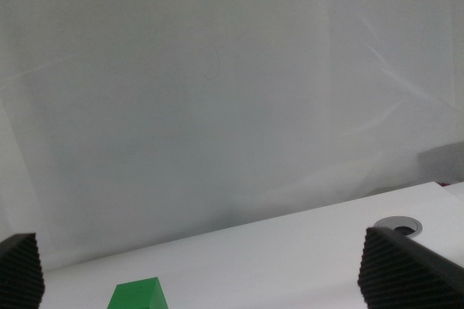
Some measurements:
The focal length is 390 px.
Tell me how to nudge the arm so it's aiming right at the small solid bright-green cube. Use millimetres. left 59 / down 210
find the forward offset of the small solid bright-green cube from the fingertips along the gripper's pointing direction
Use millimetres. Number only. 237
